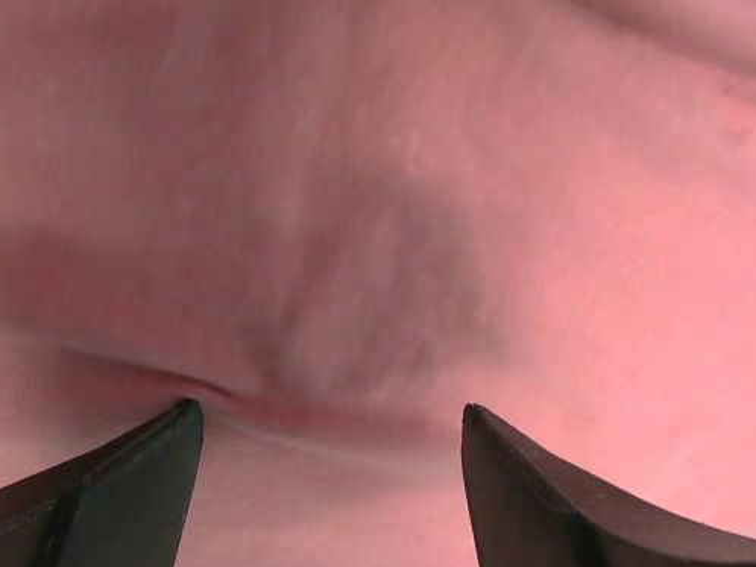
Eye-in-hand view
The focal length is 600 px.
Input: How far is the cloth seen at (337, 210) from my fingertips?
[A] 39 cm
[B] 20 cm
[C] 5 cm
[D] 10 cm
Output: [C] 5 cm
